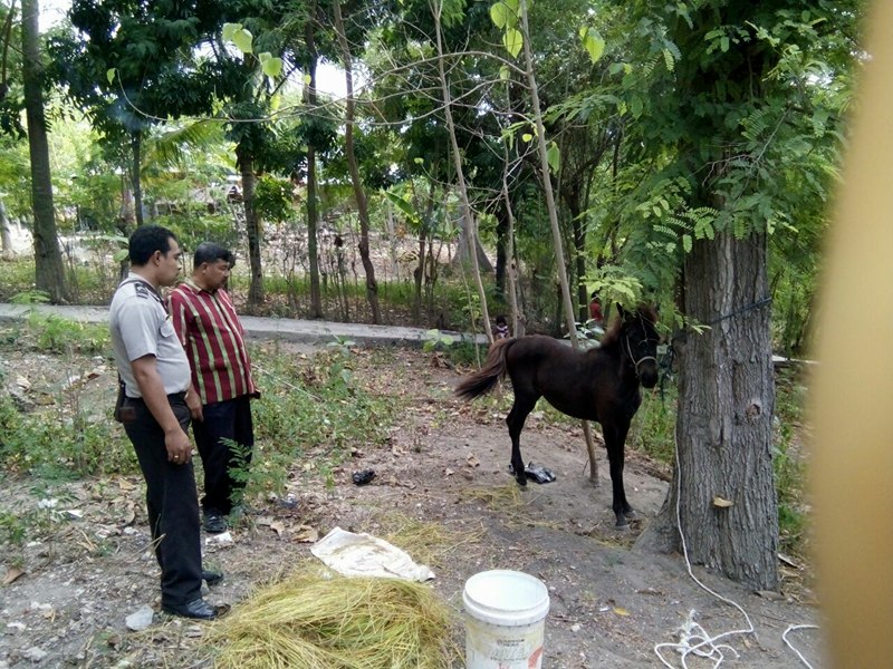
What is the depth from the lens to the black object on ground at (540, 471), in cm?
567.6
